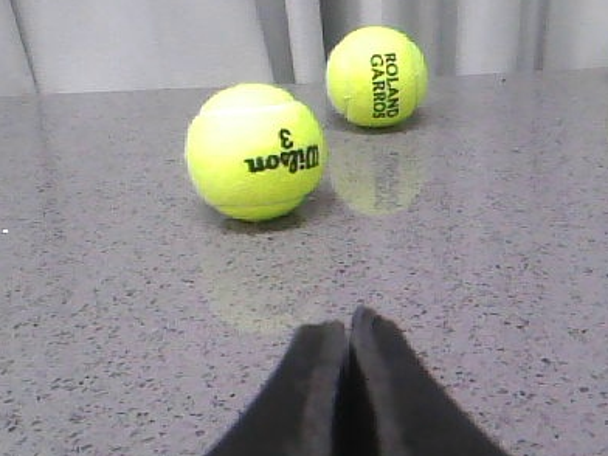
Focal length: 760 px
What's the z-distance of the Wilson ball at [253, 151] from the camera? About 34.7 centimeters.
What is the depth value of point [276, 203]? Its depth is about 36.3 centimeters.
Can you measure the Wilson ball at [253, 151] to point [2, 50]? I get 37.8 centimeters.
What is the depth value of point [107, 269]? Depth: 34.9 centimeters.
